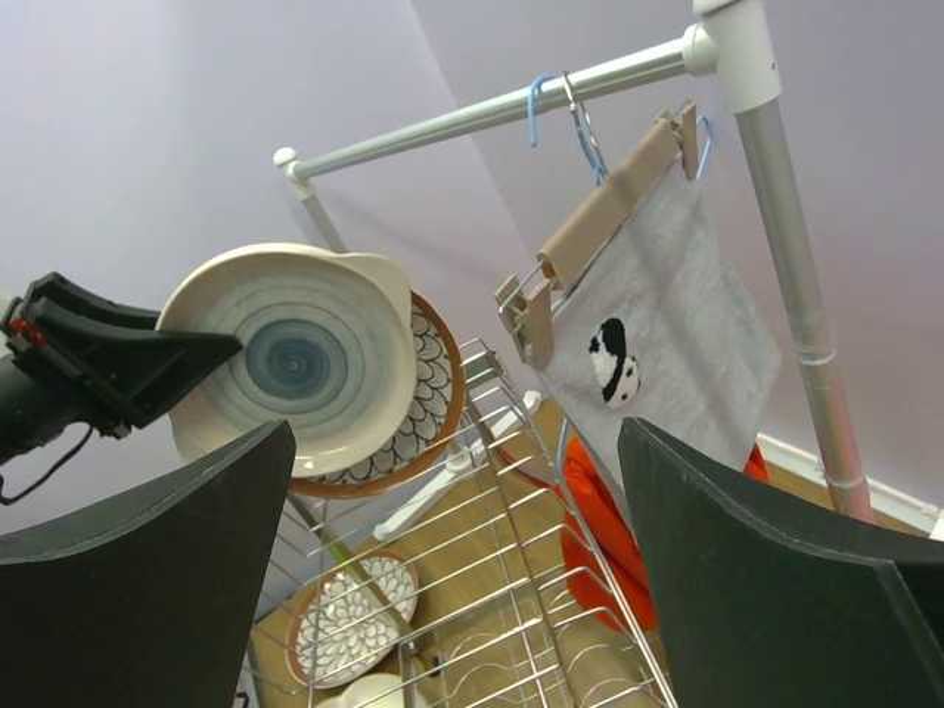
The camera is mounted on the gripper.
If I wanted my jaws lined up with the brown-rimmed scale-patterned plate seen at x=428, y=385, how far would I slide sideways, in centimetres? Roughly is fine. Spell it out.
Left three centimetres
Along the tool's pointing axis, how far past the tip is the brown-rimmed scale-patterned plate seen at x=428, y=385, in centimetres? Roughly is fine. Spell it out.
Twenty-three centimetres
